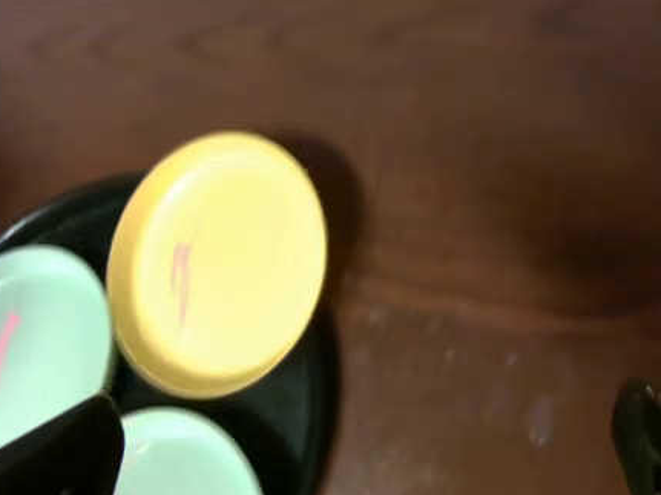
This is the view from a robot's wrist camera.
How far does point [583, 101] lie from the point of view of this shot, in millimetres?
~357 mm
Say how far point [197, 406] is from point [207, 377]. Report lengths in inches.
~0.9 in
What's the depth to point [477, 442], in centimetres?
~29.7 cm
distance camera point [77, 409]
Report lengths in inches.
~3.4 in
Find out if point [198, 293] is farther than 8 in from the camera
Yep
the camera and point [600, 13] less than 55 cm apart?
Yep
